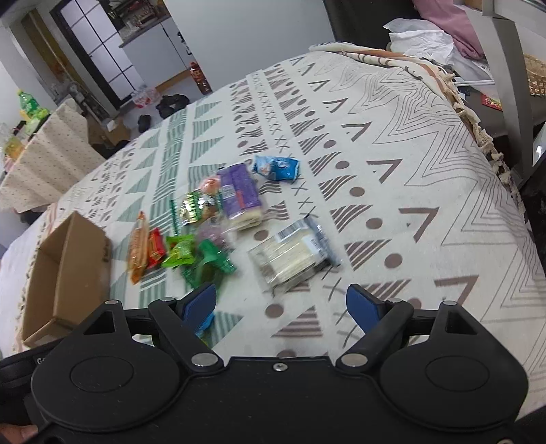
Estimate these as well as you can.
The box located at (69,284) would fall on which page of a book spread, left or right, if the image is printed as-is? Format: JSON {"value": "left"}
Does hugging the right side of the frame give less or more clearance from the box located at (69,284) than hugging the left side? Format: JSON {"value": "more"}
